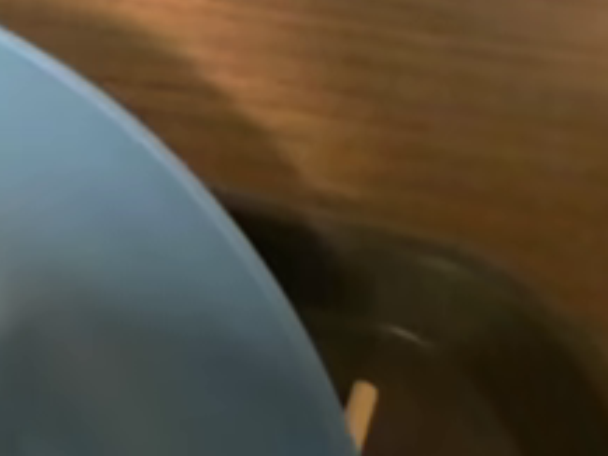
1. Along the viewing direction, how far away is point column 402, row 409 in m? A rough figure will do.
0.17 metres.
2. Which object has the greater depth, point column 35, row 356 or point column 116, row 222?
Point column 35, row 356.
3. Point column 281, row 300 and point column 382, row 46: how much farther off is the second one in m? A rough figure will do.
0.08 metres.
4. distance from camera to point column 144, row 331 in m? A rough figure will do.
0.13 metres.
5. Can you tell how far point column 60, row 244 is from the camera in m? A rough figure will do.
0.14 metres.
